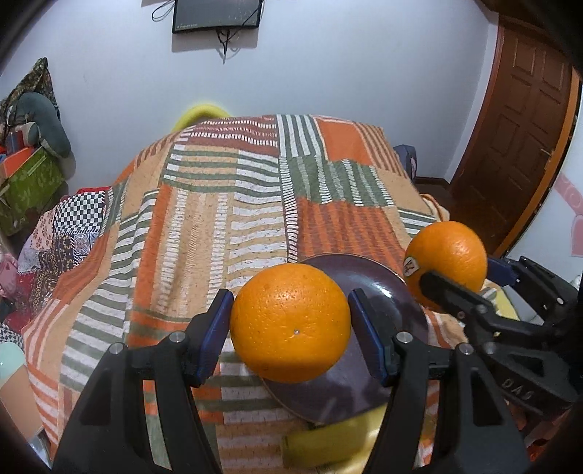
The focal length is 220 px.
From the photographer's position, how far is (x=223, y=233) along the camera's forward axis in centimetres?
29.8

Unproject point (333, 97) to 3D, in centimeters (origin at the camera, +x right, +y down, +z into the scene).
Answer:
(23.5, -78.0, 108.6)

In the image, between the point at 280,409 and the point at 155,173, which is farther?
the point at 155,173

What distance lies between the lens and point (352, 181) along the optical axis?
406 mm

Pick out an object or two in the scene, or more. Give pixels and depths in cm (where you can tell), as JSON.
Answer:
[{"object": "purple plate", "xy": [386, 292], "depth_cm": 24.4}, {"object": "striped patchwork blanket", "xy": [226, 219], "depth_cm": 30.9}, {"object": "brown door", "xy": [510, 120]}]

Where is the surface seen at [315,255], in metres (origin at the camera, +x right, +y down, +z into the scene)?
(0.028, 0.024, 0.265)

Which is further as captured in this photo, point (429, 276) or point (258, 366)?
point (429, 276)

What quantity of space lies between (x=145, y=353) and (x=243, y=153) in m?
0.367

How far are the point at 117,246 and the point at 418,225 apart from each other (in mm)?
526

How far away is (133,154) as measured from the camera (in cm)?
96.6

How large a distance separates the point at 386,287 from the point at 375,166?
0.315 m

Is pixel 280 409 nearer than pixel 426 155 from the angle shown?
Yes

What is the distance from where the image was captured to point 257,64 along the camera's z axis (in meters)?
0.856

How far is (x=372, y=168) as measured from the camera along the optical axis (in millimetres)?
454

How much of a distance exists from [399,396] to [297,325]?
0.054 metres

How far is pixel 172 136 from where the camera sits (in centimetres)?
36.2

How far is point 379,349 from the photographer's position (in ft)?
0.231

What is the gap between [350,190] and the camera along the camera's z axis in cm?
38.8
